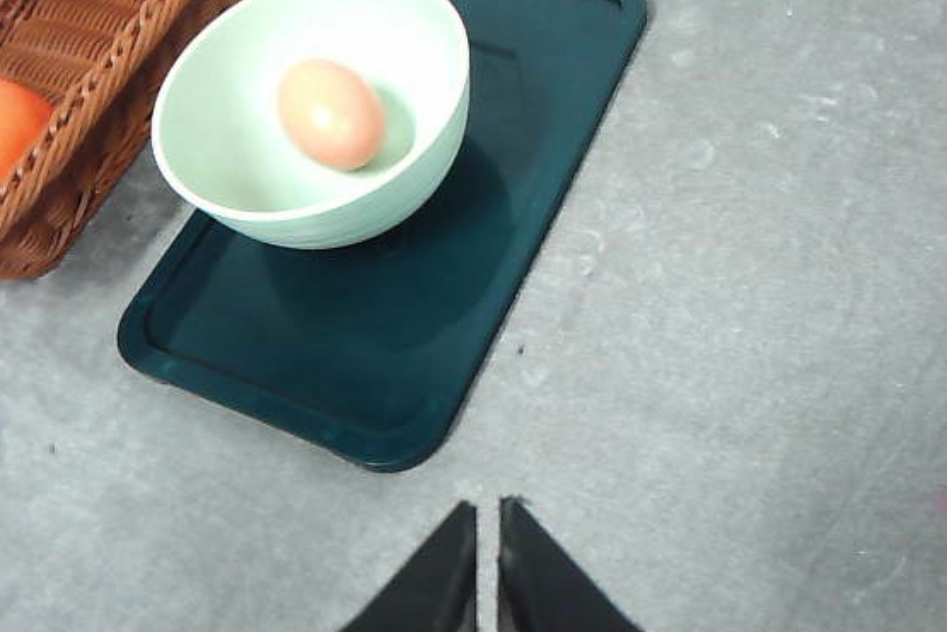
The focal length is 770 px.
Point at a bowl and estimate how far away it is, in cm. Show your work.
Position in the image: (222, 147)
Edge pixels: (154, 107), (466, 107)
Apparent span = 466 − 154 = 312 px
Physical span ≈ 12.4 cm
Distance = focal length × physical span / apparent span = 770 × 12.4 / 312 = 30.6 cm
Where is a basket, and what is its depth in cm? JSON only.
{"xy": [33, 19], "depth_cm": 45.3}
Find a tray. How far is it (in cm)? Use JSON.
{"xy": [355, 347], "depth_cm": 32.0}
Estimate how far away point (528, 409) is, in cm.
29.7
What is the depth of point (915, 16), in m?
0.343
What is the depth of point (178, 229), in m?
0.373
